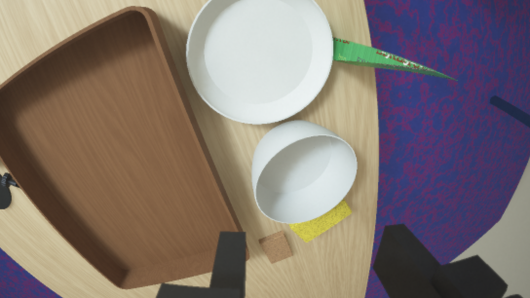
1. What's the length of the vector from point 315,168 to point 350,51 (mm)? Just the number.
187
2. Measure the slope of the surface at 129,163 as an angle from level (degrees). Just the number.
0
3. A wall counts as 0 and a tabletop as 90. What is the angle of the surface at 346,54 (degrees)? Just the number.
0
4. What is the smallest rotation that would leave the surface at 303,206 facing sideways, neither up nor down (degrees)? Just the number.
8
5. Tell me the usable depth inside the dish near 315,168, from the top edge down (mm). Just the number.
56
